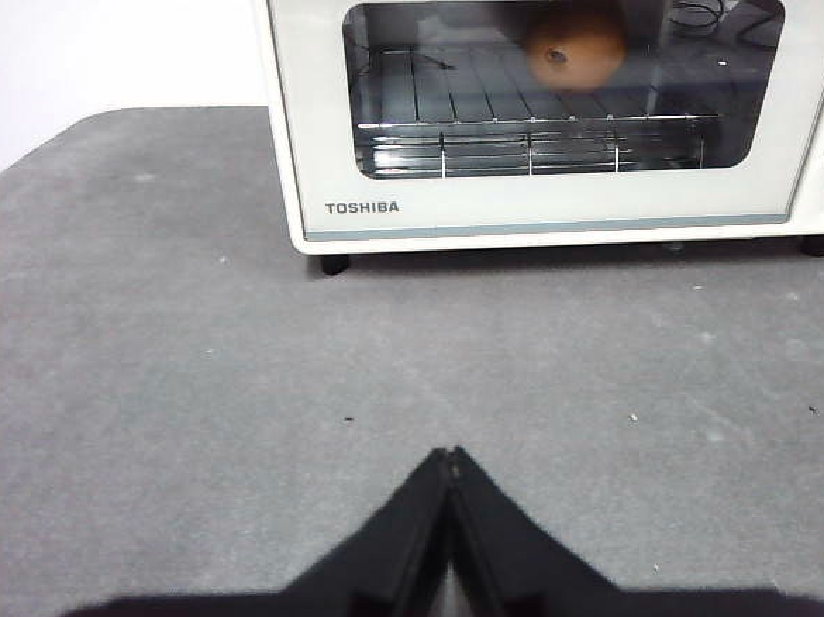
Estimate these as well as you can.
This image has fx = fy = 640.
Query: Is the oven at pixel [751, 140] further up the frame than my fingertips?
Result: yes
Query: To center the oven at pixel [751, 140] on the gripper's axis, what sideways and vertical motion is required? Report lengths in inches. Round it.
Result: right 7 in, up 2 in
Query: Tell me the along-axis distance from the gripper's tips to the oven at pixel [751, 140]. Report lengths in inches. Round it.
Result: approximately 11 in
